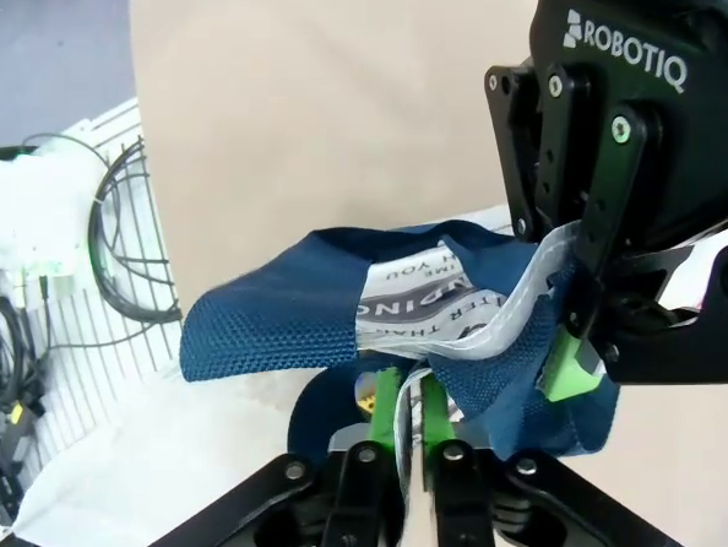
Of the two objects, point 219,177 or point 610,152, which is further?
point 219,177

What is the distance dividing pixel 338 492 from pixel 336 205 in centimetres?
32.0

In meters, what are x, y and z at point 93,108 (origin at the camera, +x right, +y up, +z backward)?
(-0.877, 0.537, -1.190)

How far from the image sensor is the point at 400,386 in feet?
0.425

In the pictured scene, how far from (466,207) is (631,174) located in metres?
0.305

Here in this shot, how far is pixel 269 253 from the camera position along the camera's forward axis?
1.263 feet

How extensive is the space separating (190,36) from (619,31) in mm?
454

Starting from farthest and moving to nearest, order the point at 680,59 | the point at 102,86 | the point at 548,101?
1. the point at 102,86
2. the point at 548,101
3. the point at 680,59

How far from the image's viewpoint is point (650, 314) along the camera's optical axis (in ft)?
0.313

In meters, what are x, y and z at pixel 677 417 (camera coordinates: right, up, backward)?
(0.310, -0.142, -0.348)

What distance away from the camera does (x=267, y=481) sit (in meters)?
0.090

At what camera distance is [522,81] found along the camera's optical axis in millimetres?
118

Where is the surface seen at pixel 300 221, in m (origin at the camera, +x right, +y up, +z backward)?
(-0.055, 0.046, -0.386)

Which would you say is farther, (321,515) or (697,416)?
(697,416)

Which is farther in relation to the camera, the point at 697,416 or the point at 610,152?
the point at 697,416

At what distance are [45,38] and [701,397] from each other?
80.42 inches

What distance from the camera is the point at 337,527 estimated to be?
0.073 metres

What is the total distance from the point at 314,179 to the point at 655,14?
1.109 feet

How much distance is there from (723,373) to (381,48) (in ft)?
1.342

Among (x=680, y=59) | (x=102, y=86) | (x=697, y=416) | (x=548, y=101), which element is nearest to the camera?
(x=680, y=59)

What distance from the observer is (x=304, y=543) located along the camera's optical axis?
3.61 inches

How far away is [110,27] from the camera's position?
1196 mm

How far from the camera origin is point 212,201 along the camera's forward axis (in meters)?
0.392
